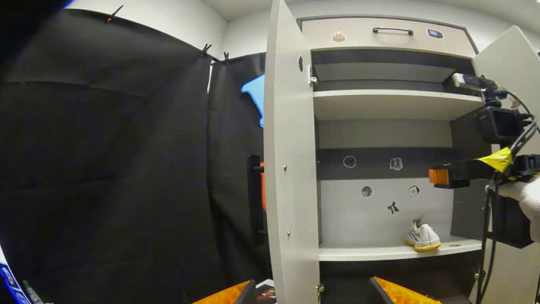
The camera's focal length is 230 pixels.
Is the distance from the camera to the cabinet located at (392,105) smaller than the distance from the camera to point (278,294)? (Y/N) N.
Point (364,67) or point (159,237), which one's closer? Point (364,67).
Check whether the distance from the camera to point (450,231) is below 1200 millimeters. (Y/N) Y.
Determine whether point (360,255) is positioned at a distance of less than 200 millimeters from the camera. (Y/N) N.
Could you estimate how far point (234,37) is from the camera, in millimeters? 1562 millimeters.
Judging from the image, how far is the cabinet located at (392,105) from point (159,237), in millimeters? 924 millimeters.
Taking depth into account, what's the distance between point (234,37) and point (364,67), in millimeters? 1384 millimeters.
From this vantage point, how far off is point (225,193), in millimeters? 975 millimeters.
